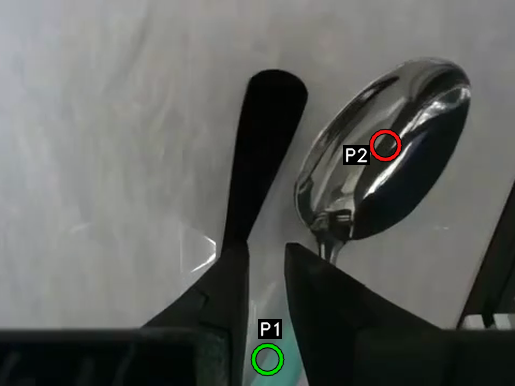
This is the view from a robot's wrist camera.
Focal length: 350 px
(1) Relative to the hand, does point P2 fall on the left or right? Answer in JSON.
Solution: {"estimate": "right"}
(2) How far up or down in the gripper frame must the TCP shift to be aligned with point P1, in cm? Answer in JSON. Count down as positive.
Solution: {"down_cm": 5.0}
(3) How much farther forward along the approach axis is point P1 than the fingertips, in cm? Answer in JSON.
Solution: {"estimate_cm": 0.8}
